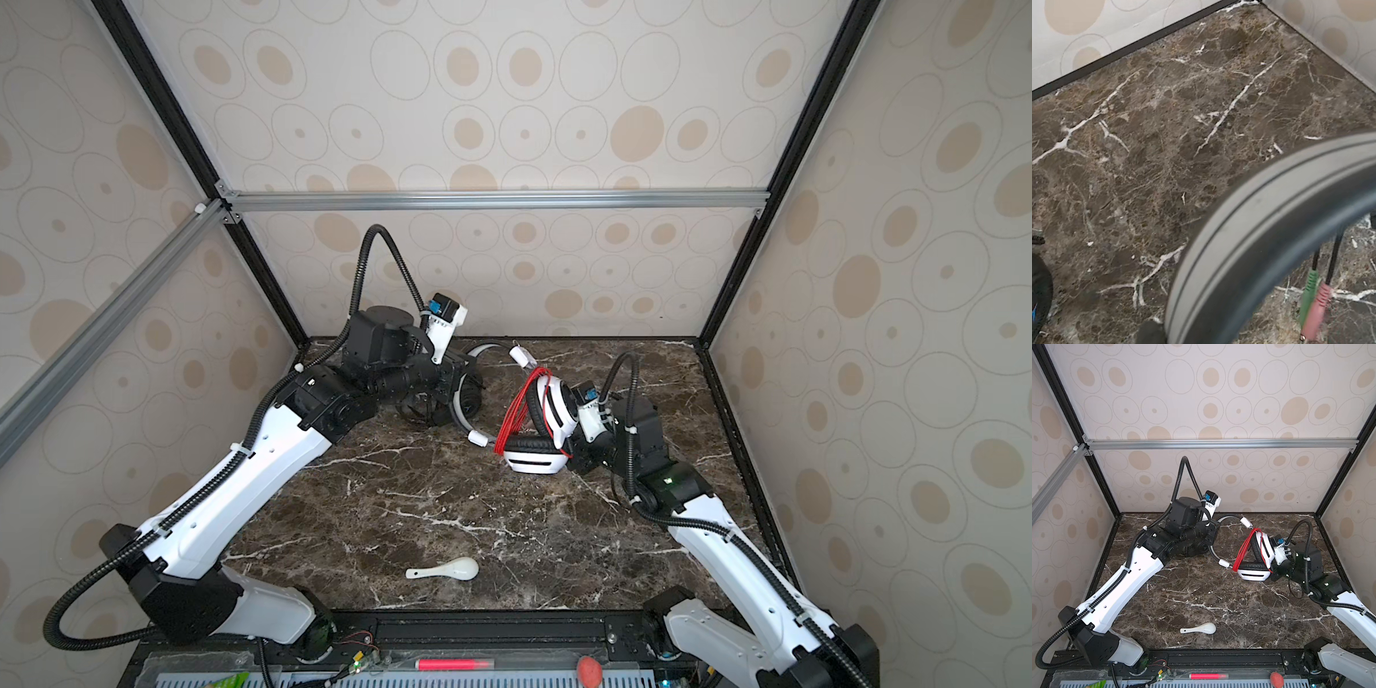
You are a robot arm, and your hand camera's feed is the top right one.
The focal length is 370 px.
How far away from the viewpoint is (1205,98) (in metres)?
0.609

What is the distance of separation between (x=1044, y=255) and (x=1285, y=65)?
0.497 metres

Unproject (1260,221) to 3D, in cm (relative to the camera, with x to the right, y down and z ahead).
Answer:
(1.1, 0.9, 7.4)

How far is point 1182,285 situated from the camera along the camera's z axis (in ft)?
0.274

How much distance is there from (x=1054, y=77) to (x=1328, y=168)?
0.615m

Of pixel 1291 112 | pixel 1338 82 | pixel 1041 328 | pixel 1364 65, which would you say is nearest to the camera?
pixel 1041 328

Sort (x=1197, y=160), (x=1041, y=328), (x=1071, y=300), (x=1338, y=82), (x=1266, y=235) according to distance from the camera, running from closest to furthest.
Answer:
1. (x=1266, y=235)
2. (x=1041, y=328)
3. (x=1071, y=300)
4. (x=1197, y=160)
5. (x=1338, y=82)

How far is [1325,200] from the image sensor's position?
0.069 metres

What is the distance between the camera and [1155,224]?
49.3 cm

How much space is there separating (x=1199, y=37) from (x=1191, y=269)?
2.130ft

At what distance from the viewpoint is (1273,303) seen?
1.550ft

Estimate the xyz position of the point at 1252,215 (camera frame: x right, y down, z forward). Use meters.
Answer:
(0.010, 0.008, 0.077)

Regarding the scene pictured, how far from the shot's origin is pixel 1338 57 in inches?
30.45

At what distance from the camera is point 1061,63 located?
1.966 feet

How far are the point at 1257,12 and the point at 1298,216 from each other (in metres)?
0.748

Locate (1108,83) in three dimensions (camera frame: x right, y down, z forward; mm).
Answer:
(-159, -138, 591)

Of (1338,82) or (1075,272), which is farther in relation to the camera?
(1338,82)

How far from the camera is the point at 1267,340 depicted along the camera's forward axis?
17.83 inches

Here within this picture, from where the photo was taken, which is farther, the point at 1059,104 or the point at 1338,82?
the point at 1338,82

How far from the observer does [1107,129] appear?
0.549 meters

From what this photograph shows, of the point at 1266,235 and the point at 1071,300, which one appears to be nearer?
the point at 1266,235

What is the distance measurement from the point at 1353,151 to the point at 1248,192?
0.023 meters

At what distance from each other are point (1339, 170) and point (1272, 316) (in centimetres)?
42.7
